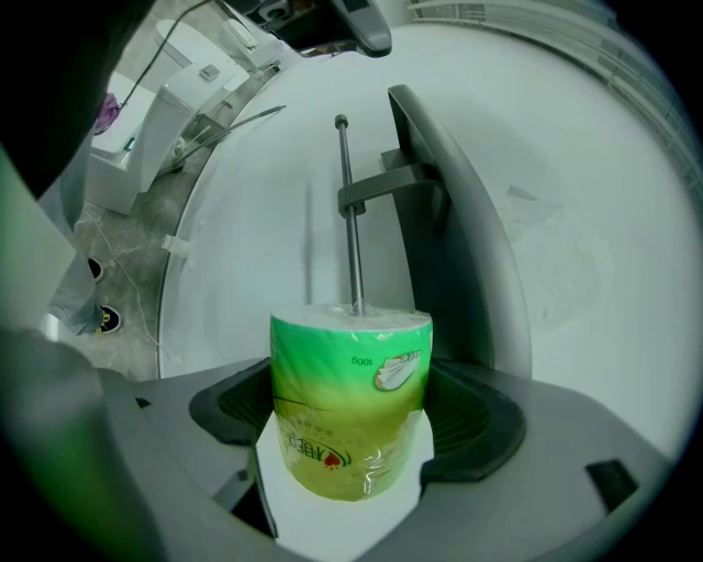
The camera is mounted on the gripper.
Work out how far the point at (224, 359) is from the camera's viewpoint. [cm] About 24.7 cm.
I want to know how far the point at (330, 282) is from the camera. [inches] That's 7.9 in.
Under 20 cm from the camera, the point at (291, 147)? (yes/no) No
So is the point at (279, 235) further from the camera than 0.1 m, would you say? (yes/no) Yes
